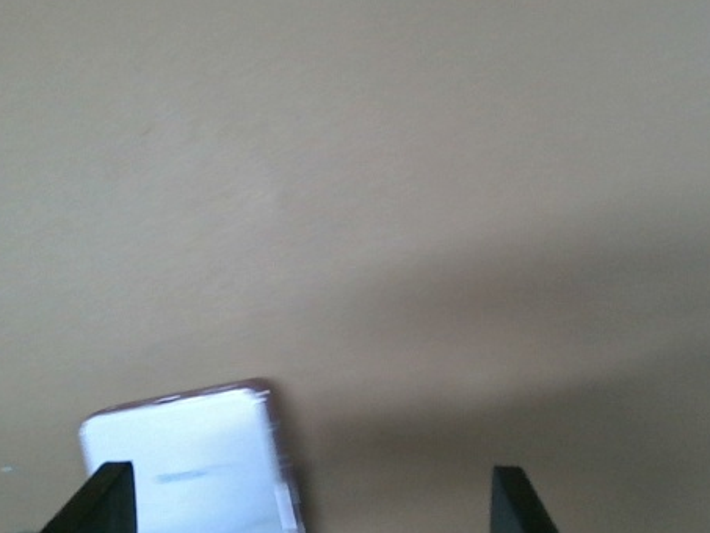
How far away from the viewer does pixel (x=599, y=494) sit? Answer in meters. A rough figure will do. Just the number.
0.23
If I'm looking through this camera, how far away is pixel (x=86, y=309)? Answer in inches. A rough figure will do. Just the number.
10
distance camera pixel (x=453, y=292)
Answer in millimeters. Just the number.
235
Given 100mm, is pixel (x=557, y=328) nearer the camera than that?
No.
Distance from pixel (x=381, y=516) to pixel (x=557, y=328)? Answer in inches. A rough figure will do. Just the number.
4
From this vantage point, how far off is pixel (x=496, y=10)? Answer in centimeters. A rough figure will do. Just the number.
23
